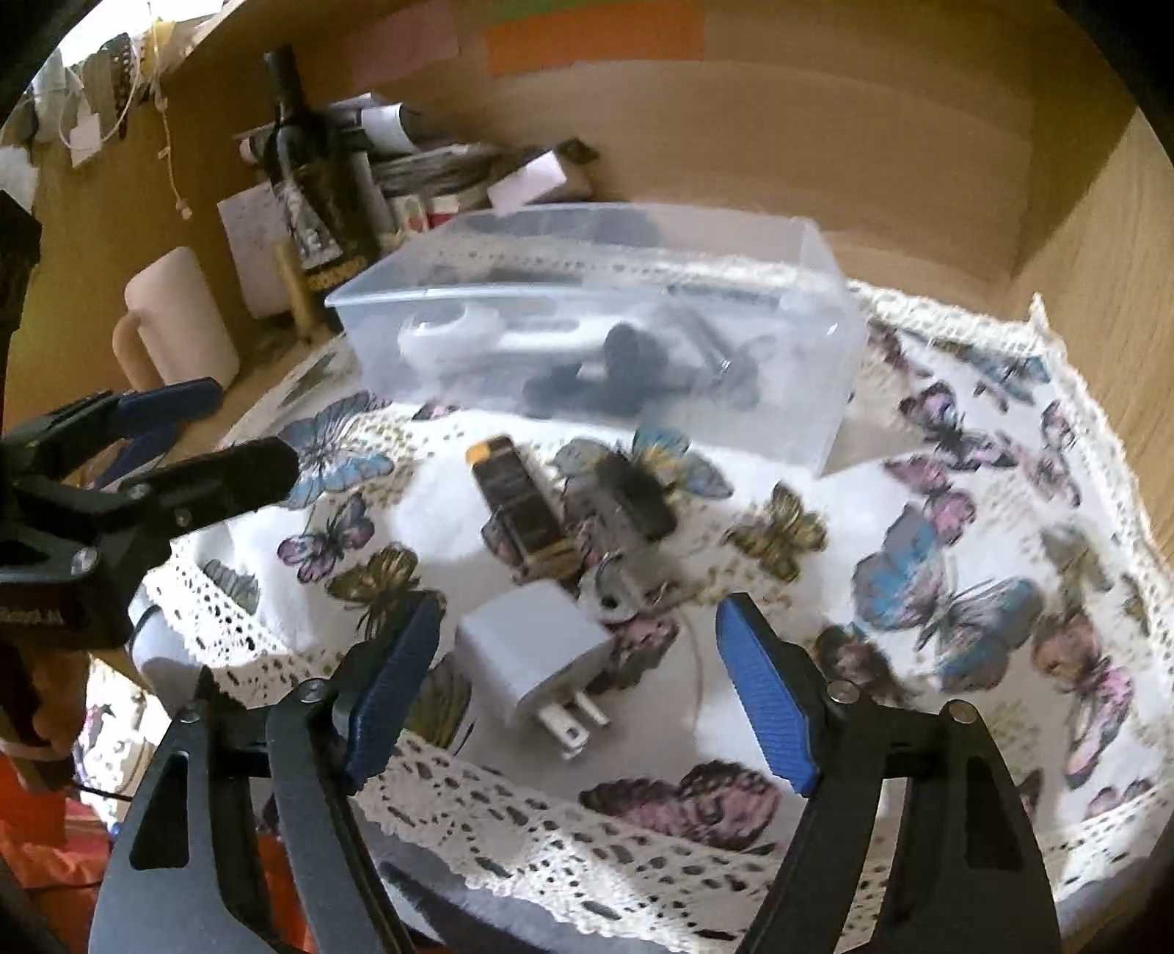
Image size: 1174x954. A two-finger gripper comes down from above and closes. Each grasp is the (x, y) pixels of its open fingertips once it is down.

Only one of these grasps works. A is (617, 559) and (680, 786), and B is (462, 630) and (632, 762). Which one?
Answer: B

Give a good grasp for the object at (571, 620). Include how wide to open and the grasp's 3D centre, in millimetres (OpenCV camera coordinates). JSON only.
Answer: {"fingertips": [[451, 721], [647, 642]], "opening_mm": 64, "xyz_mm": [-8, 58, 126]}

